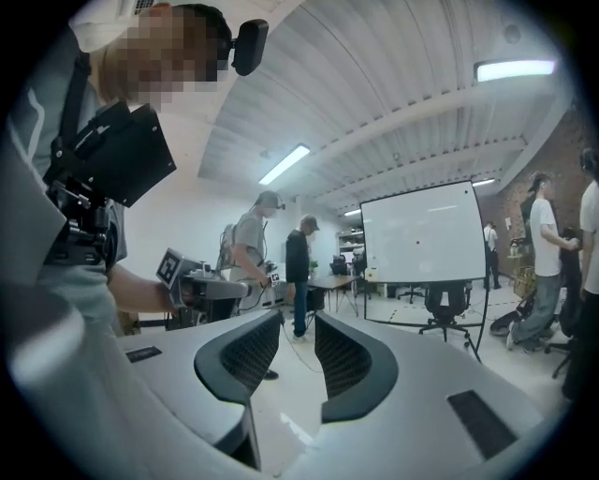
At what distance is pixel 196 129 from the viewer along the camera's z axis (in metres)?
1.631

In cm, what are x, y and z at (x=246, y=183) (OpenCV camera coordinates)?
(-126.4, -135.7, 341.7)

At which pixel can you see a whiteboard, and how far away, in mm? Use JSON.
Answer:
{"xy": [426, 234], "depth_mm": 1090}

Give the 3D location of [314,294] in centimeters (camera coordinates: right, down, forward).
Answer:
(39.4, 121.9, 281.5)

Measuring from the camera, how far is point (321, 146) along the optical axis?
231.7 centimetres

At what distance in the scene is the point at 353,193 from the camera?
4.138 metres

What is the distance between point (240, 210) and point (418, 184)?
5.130 metres

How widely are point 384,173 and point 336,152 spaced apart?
1.710 meters

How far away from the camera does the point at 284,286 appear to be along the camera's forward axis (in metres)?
3.518

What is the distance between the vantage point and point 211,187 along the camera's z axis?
2.798 meters

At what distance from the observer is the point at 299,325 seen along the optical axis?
1.848 metres

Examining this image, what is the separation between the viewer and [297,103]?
1.462 meters

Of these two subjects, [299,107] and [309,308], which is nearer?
[299,107]

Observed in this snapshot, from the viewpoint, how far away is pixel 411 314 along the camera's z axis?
2015mm

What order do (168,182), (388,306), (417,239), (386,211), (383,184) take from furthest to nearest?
1. (383,184)
2. (388,306)
3. (168,182)
4. (386,211)
5. (417,239)

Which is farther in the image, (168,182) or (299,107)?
(168,182)

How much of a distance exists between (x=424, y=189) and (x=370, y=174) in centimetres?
238.3

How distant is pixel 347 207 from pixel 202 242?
4806 millimetres
